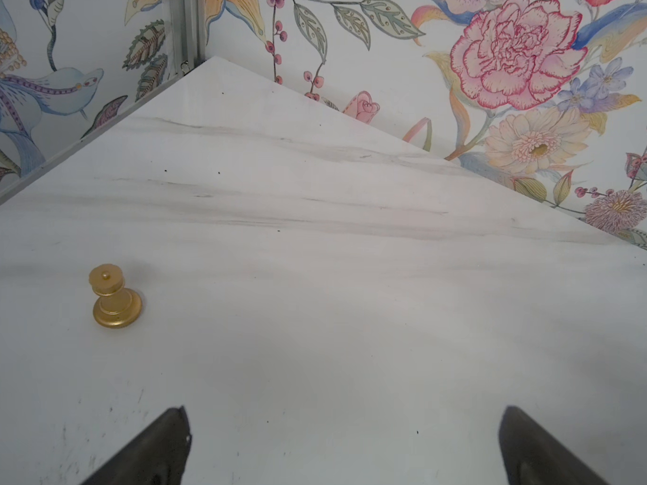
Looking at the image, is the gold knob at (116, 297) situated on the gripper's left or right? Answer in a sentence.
With the gripper as reference, the gold knob at (116, 297) sits to the left.
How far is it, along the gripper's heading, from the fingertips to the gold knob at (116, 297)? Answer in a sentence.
Ignoring sideways offset, the gold knob at (116, 297) is ahead of the fingertips along the approach axis by 11.5 centimeters.
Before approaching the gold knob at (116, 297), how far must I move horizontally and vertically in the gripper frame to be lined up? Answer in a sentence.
Aligning the claw with the gold knob at (116, 297) in the gripper's frame takes 15.4 centimeters left and 3.8 centimeters down.
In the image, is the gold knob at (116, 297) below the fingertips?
No.
